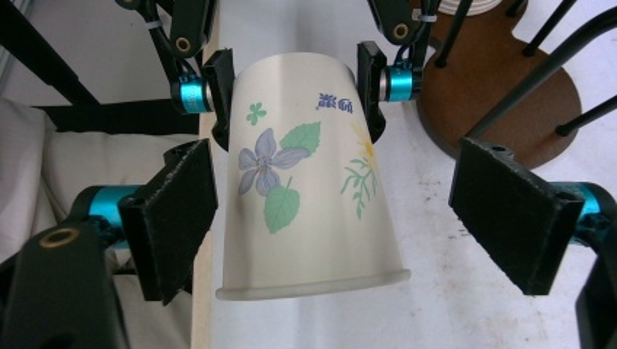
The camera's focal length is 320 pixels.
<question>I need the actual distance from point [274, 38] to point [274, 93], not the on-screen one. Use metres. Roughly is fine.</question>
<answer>0.17 m.</answer>
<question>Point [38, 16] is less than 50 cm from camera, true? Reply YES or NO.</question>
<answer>NO.</answer>
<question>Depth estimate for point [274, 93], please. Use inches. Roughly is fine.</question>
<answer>4 in.</answer>
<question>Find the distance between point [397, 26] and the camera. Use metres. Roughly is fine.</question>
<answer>0.11 m.</answer>
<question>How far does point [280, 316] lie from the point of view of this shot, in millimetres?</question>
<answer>188 mm.</answer>
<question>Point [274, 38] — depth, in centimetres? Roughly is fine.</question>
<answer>26 cm.</answer>
